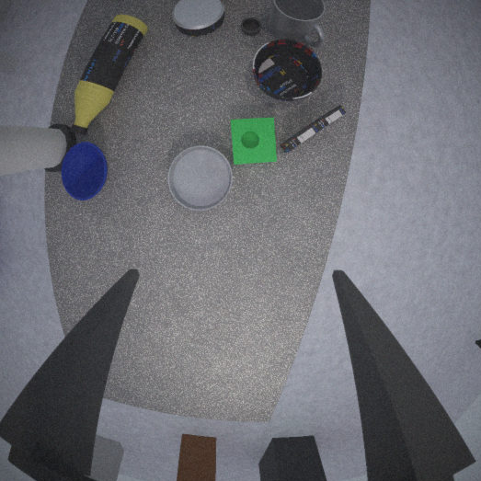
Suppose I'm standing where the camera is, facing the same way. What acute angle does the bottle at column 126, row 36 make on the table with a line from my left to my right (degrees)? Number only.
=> 66
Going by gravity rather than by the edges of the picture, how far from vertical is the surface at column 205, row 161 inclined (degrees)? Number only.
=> 90
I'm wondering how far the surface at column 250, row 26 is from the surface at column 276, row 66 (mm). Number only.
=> 93
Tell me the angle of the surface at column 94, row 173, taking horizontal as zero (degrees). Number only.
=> 0
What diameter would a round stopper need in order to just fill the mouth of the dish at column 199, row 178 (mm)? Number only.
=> 97
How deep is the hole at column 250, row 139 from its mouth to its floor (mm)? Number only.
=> 10
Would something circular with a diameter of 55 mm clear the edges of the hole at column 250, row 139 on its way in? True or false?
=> False.
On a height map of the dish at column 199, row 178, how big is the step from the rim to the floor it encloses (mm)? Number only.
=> 16
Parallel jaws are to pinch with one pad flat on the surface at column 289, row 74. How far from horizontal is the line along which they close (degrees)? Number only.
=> 90
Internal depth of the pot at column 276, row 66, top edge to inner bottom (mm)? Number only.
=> 40
